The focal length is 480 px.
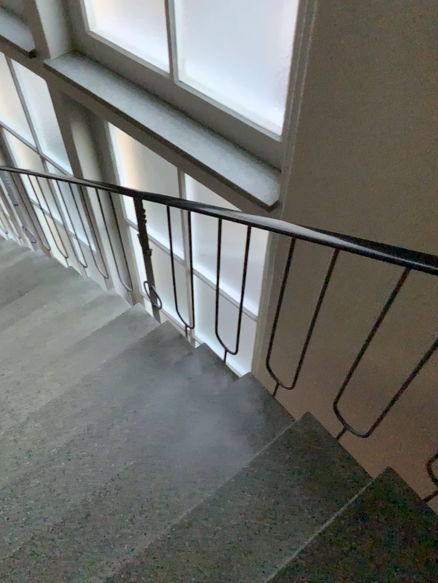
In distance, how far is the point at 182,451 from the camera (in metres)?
1.84

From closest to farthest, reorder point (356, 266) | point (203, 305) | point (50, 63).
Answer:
point (356, 266) < point (50, 63) < point (203, 305)

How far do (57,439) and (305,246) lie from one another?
1.34 meters

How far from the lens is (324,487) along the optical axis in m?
1.56

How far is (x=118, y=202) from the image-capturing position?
3.15 m

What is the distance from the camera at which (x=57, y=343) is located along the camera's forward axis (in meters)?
2.84

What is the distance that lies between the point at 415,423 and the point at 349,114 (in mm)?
1277

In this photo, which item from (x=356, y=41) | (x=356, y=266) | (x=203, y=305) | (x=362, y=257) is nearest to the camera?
(x=356, y=41)

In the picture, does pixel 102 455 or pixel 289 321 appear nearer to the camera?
pixel 102 455

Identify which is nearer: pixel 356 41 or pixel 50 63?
pixel 356 41

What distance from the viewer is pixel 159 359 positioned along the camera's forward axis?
2418 mm

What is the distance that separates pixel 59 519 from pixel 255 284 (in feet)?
4.68

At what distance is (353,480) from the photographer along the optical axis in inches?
61.3

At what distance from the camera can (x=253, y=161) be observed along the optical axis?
204 cm

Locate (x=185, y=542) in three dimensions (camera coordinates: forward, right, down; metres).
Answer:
(1.48, -0.10, 0.78)

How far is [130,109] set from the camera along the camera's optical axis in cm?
224

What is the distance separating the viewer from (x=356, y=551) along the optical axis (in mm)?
1312

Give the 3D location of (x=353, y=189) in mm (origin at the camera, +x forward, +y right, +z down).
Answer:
(1467, 411, -293)

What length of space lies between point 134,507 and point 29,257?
10.1 ft

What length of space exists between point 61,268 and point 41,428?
76.5 inches

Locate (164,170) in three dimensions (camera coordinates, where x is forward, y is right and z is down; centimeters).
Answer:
(285, -32, -68)

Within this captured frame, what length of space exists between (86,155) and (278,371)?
178 cm

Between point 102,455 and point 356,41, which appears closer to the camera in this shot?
point 356,41
